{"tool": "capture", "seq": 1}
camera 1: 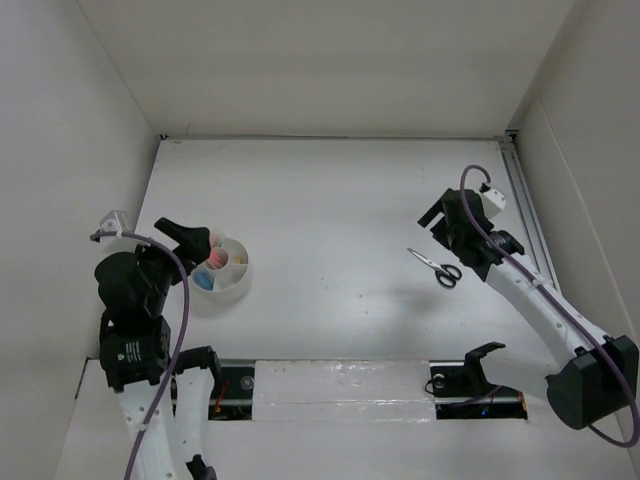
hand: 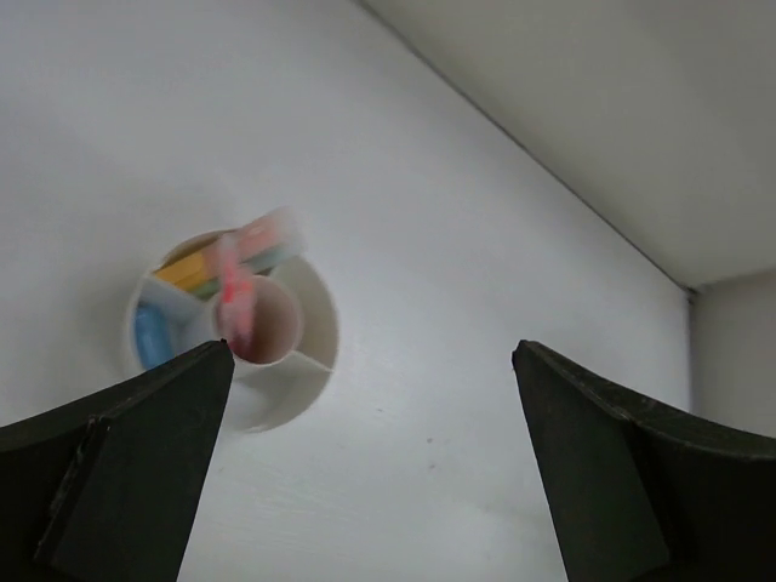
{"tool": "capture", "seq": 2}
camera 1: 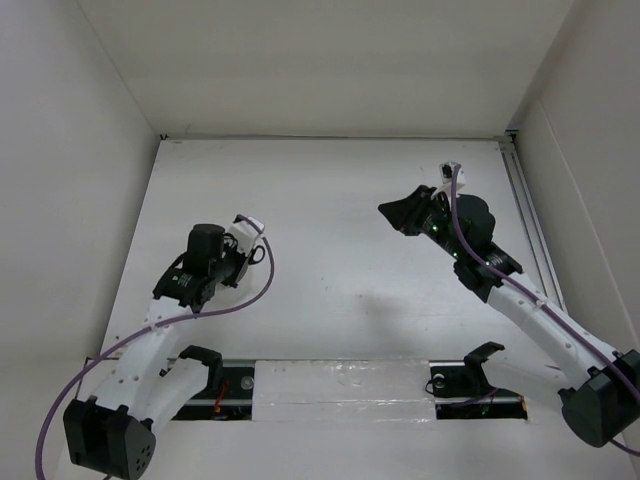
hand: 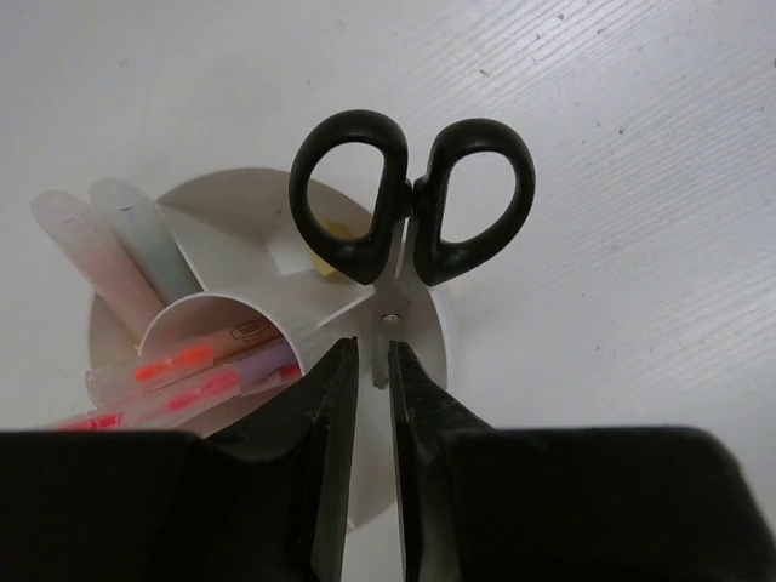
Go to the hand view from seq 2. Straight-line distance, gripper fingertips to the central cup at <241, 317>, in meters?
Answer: about 0.054 m
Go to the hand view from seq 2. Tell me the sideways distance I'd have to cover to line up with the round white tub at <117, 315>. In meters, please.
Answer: left by 0.101 m
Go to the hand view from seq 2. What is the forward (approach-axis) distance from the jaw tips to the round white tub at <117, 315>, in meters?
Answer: about 0.029 m
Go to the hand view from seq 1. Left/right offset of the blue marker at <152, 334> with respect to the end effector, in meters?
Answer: left by 0.156 m
